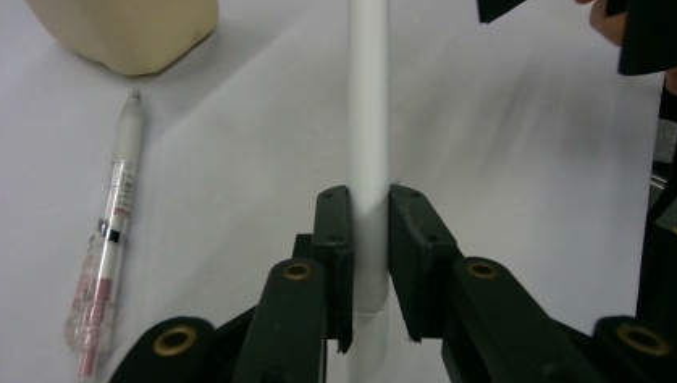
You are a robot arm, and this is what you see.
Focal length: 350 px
the point at 21,243 distance to camera (millimetres) = 157
the point at 133,36 depth estimate (millimetres) = 182
which farther the pen seen at 109,239 vs the white marker seen at 369,118 = pen
range to the point at 396,63 (millimetres) = 245
closest to lens, the point at 338,41 or the point at 94,265 = point at 94,265
sensor-to-point at 501,44 distance (millimetres) = 270
estimated depth of the point at 585,120 (millimetres) = 236
